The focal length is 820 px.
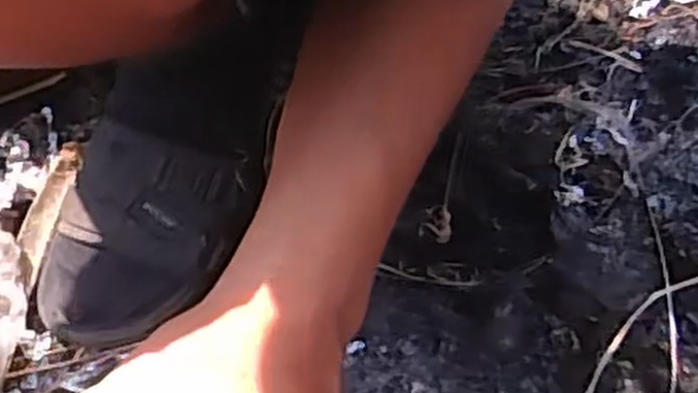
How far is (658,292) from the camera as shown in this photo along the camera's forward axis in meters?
0.357

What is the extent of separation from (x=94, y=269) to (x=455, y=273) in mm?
218

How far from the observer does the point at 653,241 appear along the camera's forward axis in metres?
0.367

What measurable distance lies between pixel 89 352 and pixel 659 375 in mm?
340

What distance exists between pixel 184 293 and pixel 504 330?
207mm

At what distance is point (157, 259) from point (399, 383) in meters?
0.178

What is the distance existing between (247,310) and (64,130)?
35.1cm

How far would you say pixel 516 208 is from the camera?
0.446 meters

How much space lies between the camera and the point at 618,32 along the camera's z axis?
17.70 inches

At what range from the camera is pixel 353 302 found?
301 mm

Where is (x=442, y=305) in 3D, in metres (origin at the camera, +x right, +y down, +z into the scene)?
(0.047, 0.053, 0.421)

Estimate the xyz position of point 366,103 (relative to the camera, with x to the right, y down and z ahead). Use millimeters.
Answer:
(7, -37, 320)

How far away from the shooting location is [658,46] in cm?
42.7

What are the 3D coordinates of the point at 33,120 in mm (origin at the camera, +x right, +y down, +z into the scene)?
(-214, -53, 557)

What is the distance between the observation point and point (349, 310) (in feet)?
0.981

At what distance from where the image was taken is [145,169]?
49.2 centimetres

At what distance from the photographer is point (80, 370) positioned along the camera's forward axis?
20.51 inches

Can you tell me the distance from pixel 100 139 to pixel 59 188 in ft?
0.204
